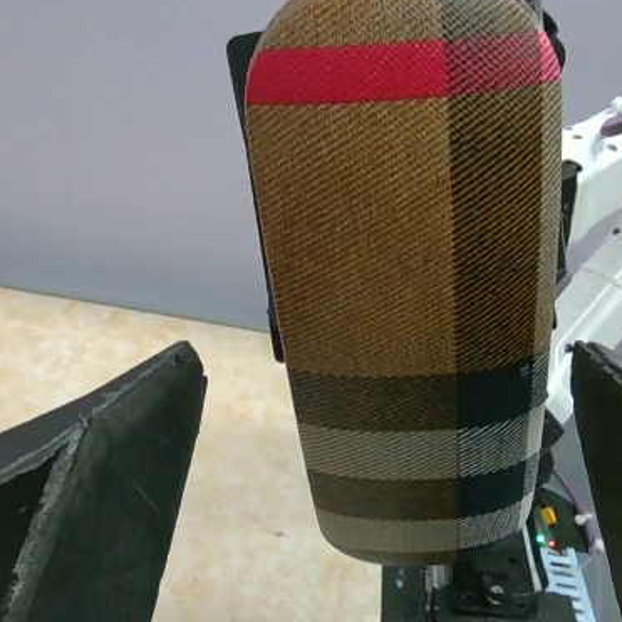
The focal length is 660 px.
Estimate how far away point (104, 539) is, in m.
0.098
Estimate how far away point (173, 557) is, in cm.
49.4
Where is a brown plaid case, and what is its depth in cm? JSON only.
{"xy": [404, 81], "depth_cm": 11.3}
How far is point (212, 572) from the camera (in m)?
0.488
